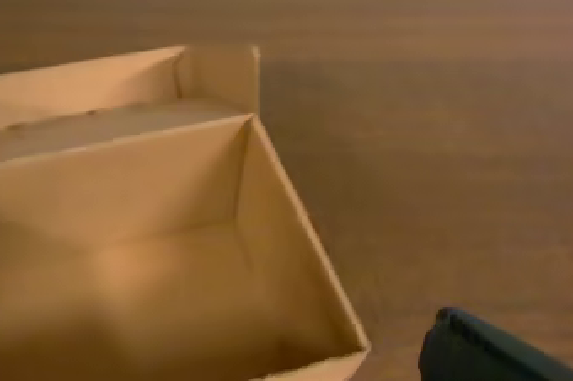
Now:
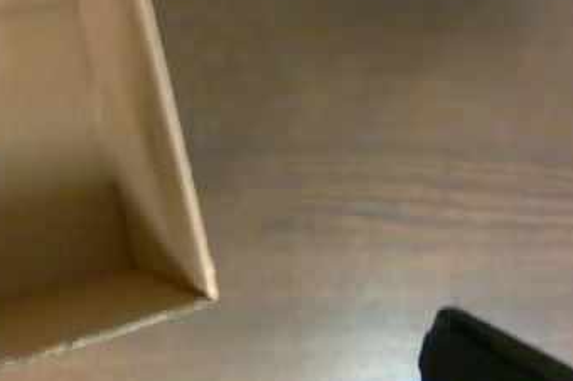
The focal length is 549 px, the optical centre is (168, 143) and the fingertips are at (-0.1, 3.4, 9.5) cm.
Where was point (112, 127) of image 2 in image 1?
[274, 293]
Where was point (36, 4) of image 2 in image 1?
[206, 221]
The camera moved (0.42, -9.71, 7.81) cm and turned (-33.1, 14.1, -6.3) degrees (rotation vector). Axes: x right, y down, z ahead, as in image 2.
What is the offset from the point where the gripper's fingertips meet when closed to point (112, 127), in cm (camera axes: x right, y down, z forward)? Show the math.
Same point in image 1: (274, 293)
Lens distortion: small
With the camera's turn undone = (274, 293) rotated by (33.1, -14.1, 6.3) degrees = (135, -31)
Parallax in y = -31 - 127 = -158 px
Pixels from centre = -31 - 143 = -174 px
Depth = (focal length · move down - pixels from centre · move ahead) / parallax = (549 · (-9.71) - (-174) · 7.81) / (-158) = (-5330.79 - (-1358.94)) / (-158) = -3971.85 / (-158) = 25.1 cm
Right of the camera = (x - centre x) · depth / focal length = (112 - 168) · 25.1 / 549 = -2.6 cm
Down from the camera = (y - centre y) · depth / focal length = (127 - 143) · 25.1 / 549 = -0.7 cm
Offset = (right, down, depth) - fingertips = (-2.6, -0.7, 25.1) - (-0.1, 3.4, 9.5) = (-2.5, -4.1, 15.6) cm
Between the fingers? no
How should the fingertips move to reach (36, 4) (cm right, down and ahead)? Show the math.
Same point in image 1: (206, 221)
Lens distortion: small
With the camera's turn undone = (206, 221) rotated by (33.1, -14.1, 6.3) degrees = (73, -120)
Parallax in y = -120 - 4 = -124 px
Pixels from centre = -120 - 143 = -263 px
Depth = (focal length · move down - pixels from centre · move ahead) / parallax = (549 · (-9.71) - (-263) · 7.81) / (-124) = (-5330.79 - (-2054.03)) / (-124) = -3276.76 / (-124) = 26.4 cm
Right of the camera = (x - centre x) · depth / focal length = (36 - 168) · 26.4 / 549 = -6.3 cm
Down from the camera = (y - centre y) · depth / focal length = (4 - 143) · 26.4 / 549 = -6.7 cm
Offset = (right, down, depth) - fingertips = (-6.3, -6.7, 26.4) - (-0.1, 3.4, 9.5) = (-6.2, -10.1, 16.9) cm
Between the fingers? no
